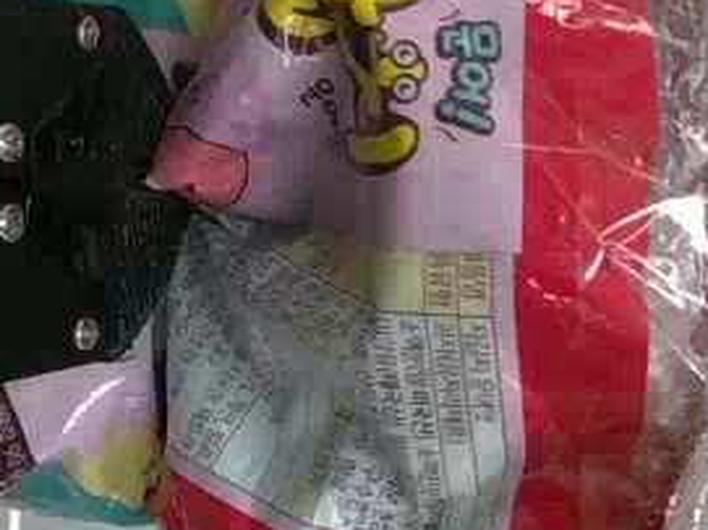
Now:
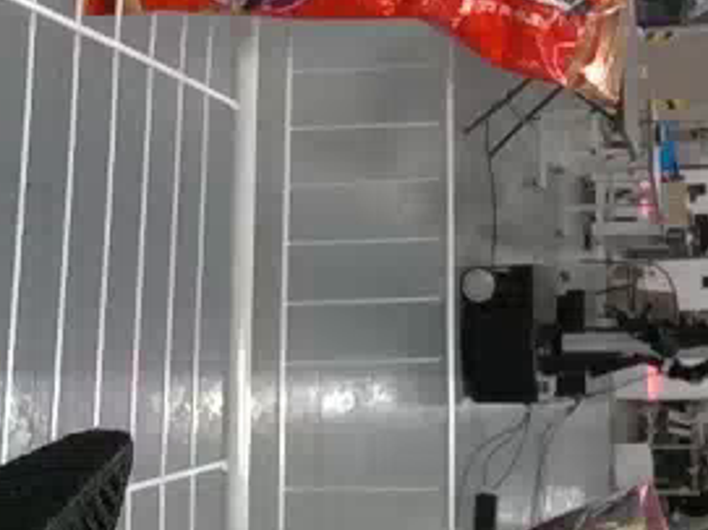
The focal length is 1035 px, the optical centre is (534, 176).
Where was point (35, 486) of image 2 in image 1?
on the gripper
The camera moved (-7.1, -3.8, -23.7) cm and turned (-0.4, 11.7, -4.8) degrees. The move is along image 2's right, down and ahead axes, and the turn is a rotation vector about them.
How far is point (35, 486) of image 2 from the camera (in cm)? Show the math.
In image 1: it moves with the camera, so can't triangulate
Depth: about 13.3 cm
